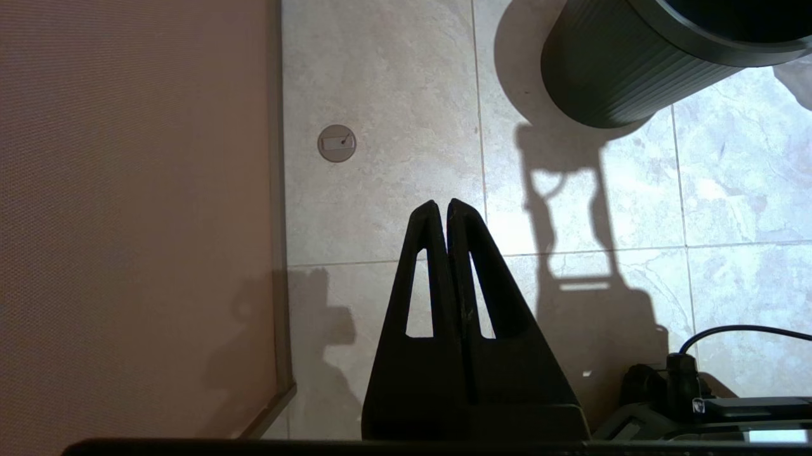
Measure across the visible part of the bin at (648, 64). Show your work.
Real size: about 29.6 cm
Edges: (541, 64), (781, 64)
Size in pixels = 781 - 541 = 240 px
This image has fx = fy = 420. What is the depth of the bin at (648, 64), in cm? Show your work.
Depth = focal length * real size / size in pixels = 420 * 29.6 / 240 = 51.8 cm
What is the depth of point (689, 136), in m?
0.64
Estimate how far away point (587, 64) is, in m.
0.51
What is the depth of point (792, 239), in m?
0.63
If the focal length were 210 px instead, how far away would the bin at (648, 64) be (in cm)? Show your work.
Depth = focal length * real size / size in pixels = 210 * 29.6 / 240 = 25.9 cm
